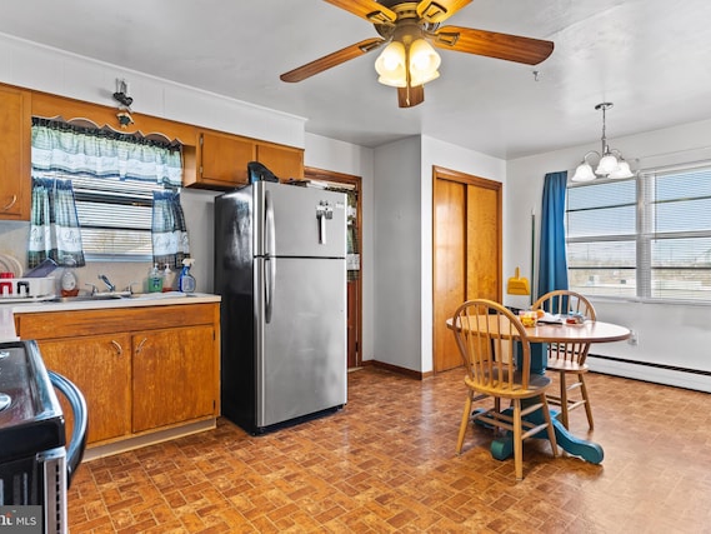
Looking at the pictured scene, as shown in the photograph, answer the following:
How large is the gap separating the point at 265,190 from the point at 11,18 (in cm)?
160

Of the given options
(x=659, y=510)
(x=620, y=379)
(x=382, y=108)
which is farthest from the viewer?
(x=620, y=379)

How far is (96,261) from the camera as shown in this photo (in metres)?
2.98

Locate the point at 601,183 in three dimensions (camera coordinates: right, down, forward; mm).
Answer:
(2731, -929, 4672)

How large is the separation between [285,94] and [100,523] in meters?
2.90

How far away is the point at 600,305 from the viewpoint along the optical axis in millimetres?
4621

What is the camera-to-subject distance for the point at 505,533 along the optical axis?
183cm

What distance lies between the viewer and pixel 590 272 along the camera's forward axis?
4762mm

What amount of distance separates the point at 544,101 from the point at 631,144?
164 cm

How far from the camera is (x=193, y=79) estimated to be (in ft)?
9.81

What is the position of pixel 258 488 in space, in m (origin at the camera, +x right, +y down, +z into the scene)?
(-0.51, 1.16, 2.21)

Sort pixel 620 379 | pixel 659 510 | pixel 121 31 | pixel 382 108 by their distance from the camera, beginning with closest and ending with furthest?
pixel 659 510
pixel 121 31
pixel 382 108
pixel 620 379

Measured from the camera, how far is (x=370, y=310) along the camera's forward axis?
190 inches

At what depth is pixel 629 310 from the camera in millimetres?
4426

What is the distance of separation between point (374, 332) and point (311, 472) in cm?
254

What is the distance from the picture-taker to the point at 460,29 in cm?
164

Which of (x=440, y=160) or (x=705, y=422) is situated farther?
(x=440, y=160)

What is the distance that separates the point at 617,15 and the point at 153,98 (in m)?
2.92

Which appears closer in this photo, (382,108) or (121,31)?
(121,31)

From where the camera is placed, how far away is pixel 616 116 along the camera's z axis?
384 cm

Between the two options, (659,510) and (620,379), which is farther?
(620,379)

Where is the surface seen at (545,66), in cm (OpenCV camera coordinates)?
(128, -135, 285)

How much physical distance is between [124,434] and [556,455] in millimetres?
2641
